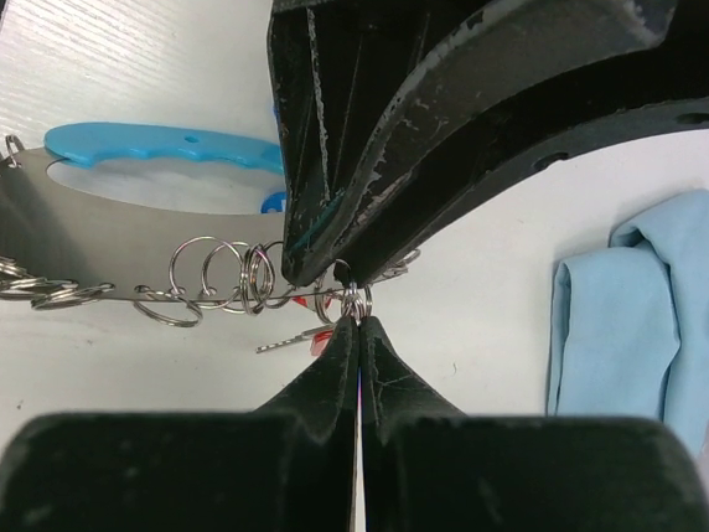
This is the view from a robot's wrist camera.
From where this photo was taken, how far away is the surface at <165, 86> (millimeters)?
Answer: ~229 mm
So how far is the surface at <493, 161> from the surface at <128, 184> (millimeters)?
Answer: ~181 mm
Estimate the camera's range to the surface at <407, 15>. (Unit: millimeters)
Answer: ~96 mm
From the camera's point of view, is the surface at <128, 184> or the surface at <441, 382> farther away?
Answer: the surface at <441, 382>
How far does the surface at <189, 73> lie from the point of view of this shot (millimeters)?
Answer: ~233 mm
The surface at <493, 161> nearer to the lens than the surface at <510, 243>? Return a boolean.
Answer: true
